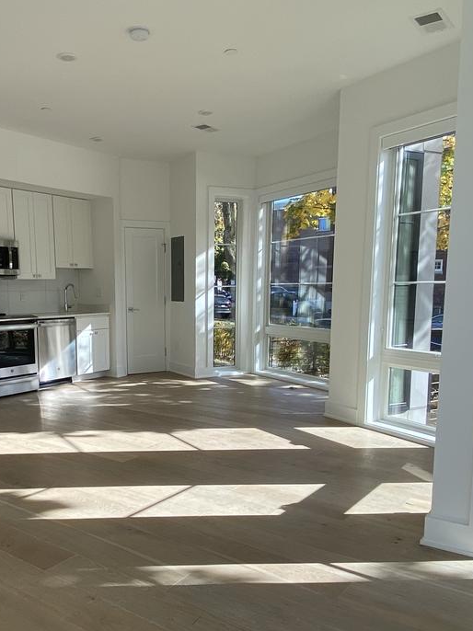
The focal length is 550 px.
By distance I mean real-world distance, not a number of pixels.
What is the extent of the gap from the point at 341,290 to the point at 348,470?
6.55ft

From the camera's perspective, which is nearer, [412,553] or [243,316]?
[412,553]

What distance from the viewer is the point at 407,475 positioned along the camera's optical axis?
3.98m

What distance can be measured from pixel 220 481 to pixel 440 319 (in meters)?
2.33

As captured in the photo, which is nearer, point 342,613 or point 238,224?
point 342,613

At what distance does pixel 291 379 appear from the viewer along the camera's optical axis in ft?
24.6

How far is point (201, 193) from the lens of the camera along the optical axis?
7449 millimetres

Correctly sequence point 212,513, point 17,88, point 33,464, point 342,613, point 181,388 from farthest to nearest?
1. point 181,388
2. point 17,88
3. point 33,464
4. point 212,513
5. point 342,613

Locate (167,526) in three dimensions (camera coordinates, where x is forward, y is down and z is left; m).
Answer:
(2.97, 1.21, 0.40)

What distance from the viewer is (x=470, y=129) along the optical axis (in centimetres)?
281

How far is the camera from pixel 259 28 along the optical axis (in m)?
4.15

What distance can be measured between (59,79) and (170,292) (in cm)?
365

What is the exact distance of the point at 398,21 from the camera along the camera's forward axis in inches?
165

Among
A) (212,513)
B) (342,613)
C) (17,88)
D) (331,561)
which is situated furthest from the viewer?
(17,88)

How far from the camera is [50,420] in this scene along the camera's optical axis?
5177 mm

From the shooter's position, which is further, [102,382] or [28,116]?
[102,382]

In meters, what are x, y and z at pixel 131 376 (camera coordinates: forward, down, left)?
(7.67, 0.92, 1.55)

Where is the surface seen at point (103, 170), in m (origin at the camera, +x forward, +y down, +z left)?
(7.24, -1.84, 1.79)

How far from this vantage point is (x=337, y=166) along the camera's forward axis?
5.97 metres

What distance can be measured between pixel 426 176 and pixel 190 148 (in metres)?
3.41

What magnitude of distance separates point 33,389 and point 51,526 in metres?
3.95

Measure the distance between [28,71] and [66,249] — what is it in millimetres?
2899

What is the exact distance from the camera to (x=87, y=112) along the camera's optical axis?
18.7 feet
